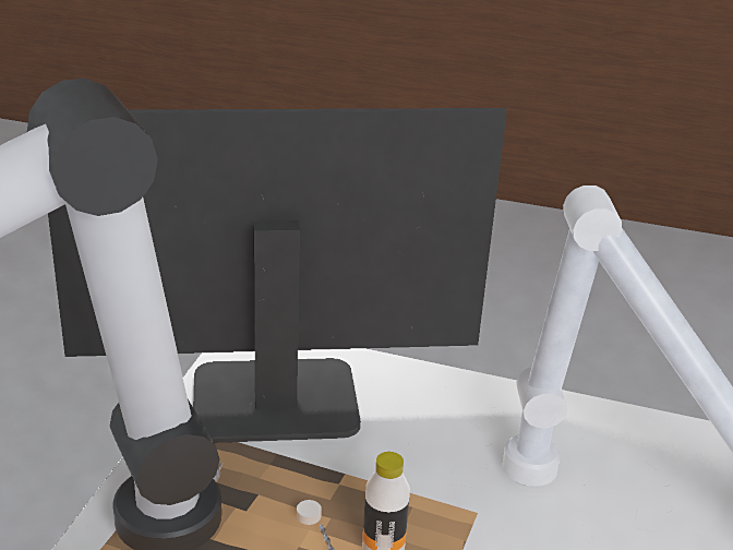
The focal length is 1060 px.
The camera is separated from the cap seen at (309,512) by 4.1ft.
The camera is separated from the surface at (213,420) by 4.5ft.
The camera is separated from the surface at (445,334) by 4.6ft.
